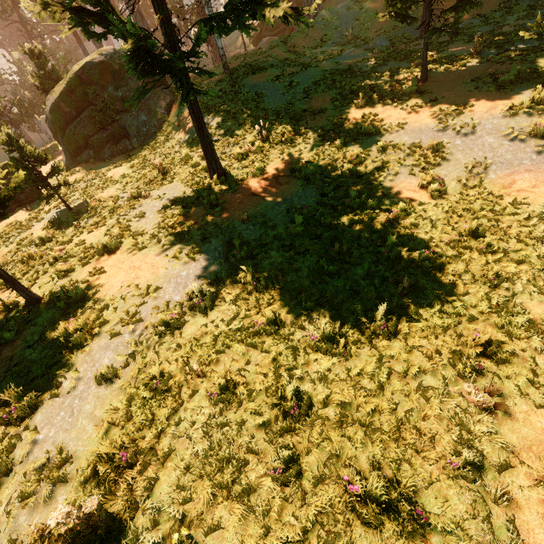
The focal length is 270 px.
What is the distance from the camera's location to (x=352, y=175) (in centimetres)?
992

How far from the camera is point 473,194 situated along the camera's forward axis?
7.77m

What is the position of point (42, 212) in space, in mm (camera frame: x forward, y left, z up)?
(14086, 11907, 3059)

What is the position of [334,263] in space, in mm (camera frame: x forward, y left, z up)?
(6625, -1522, 217)

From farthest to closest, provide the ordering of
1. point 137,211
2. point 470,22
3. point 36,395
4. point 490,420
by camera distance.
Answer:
point 470,22 > point 137,211 > point 36,395 > point 490,420

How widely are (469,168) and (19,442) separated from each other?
12497 millimetres

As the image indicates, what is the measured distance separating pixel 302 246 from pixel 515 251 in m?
4.90

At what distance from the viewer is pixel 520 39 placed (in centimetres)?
1207

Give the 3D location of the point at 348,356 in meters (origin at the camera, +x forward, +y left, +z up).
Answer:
(4.91, -1.37, -1.53)

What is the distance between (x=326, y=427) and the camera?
4000mm

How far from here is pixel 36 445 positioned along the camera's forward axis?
4.39 meters

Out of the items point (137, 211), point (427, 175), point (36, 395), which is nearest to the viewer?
point (36, 395)

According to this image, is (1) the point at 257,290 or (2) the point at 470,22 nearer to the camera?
(1) the point at 257,290

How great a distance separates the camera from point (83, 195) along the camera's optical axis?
46.7 feet

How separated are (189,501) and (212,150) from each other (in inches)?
416

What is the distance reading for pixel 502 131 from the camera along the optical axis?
336 inches

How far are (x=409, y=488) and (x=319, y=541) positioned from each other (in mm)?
1226

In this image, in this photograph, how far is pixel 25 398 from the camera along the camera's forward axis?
15.8 ft

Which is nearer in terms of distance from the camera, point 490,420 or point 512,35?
point 490,420

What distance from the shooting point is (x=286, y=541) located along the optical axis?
3109 mm

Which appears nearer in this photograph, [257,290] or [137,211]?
[257,290]

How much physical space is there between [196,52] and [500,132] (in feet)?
30.6

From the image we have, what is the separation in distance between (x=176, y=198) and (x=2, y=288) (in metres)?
6.14
